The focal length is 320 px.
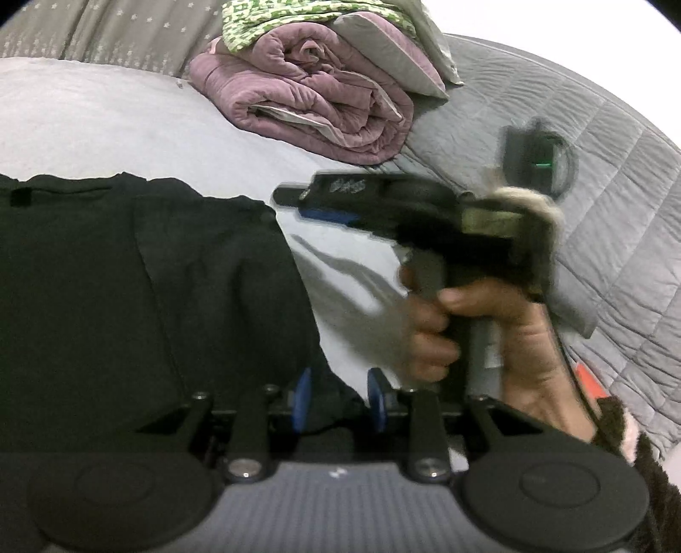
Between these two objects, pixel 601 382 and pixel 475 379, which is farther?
pixel 601 382

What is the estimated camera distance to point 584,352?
0.485 m

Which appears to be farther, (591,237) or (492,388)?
(591,237)

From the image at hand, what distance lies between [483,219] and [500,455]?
0.116 m

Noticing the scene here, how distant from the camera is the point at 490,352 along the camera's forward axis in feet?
0.547

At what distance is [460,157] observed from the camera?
728mm

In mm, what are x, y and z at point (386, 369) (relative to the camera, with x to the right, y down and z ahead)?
(31, 44, 199)

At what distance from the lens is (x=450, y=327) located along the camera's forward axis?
0.595 feet

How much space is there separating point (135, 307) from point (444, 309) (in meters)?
0.160

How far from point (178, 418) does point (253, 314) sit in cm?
8.5

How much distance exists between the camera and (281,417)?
3.57 inches

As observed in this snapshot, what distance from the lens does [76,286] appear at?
0.112 metres

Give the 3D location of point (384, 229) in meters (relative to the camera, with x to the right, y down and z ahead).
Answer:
(0.027, -0.041, 0.180)

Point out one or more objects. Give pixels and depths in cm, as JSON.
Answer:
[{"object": "black T-shirt", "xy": [128, 289], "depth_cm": 13.0}, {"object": "rolled purple quilt", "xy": [323, 106], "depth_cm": 63.9}, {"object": "grey padded headboard", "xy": [596, 204], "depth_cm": 51.7}]

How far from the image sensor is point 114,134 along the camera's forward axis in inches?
10.25

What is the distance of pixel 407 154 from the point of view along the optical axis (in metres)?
0.841

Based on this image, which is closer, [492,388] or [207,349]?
[207,349]

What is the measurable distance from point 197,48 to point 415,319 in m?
2.188
